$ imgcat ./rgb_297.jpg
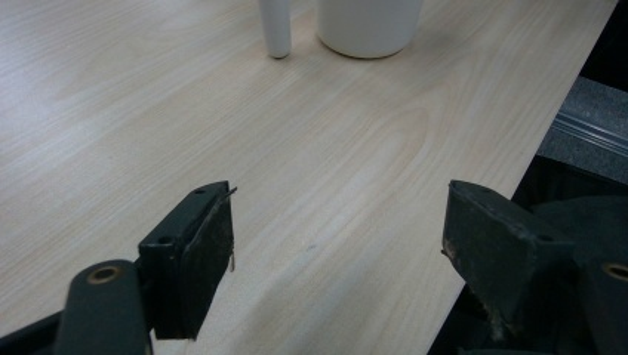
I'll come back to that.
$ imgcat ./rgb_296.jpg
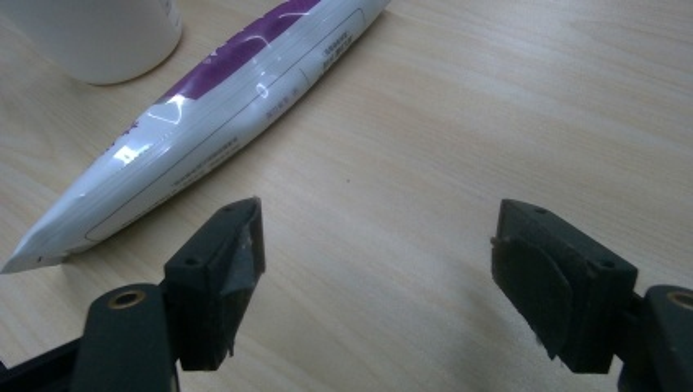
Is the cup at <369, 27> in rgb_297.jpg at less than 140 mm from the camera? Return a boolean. False
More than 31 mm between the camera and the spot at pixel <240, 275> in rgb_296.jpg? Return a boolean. True
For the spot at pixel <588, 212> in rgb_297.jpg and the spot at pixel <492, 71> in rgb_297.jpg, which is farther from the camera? spot at pixel <588, 212> in rgb_297.jpg
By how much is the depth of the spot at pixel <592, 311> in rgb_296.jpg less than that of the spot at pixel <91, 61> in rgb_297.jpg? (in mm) 157
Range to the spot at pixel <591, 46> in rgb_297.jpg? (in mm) 230
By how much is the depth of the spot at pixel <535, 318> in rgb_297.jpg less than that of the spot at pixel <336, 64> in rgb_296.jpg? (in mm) 112
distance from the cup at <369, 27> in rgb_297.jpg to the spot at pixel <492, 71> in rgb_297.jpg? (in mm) 88
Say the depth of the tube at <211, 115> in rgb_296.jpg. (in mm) 136
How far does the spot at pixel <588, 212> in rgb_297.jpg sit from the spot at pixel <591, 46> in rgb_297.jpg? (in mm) 125
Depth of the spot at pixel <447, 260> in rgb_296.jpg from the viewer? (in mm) 125
